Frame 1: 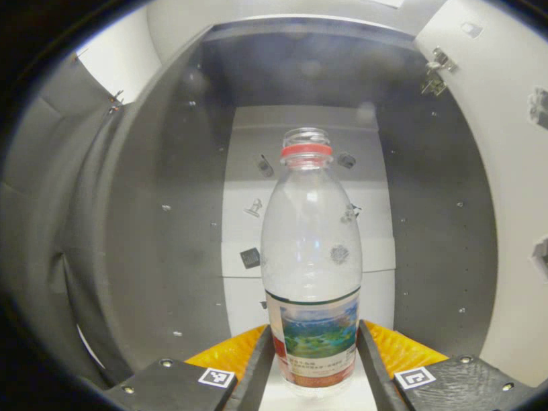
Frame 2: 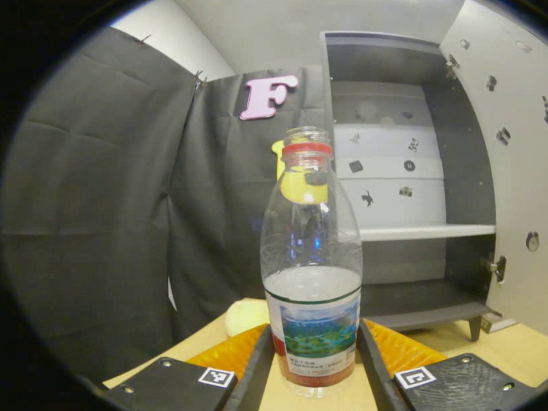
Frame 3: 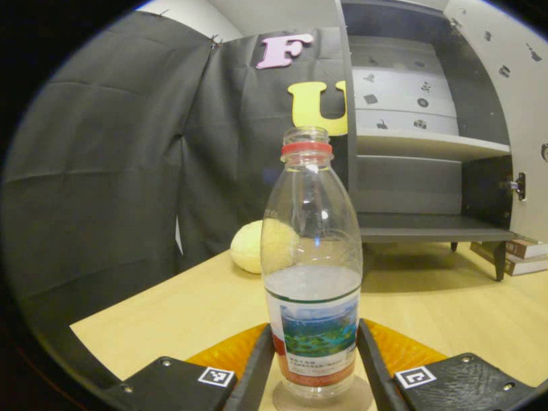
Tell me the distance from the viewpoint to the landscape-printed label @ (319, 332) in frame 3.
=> 9.4 cm
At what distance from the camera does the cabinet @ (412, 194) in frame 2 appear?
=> 58.1 cm
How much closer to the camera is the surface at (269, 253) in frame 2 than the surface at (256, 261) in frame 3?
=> 37.7 cm
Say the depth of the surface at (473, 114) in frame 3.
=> 35.7 cm
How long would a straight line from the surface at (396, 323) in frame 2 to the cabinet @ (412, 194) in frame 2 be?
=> 47.1 cm
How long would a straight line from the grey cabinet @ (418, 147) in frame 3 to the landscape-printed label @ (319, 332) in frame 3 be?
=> 47.0 cm
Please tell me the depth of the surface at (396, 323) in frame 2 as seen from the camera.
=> 30.2 cm
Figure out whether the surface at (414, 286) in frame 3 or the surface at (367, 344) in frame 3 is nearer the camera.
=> the surface at (367, 344) in frame 3
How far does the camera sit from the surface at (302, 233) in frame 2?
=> 10.6 cm
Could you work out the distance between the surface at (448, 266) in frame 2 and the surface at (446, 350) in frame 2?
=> 31.0 cm
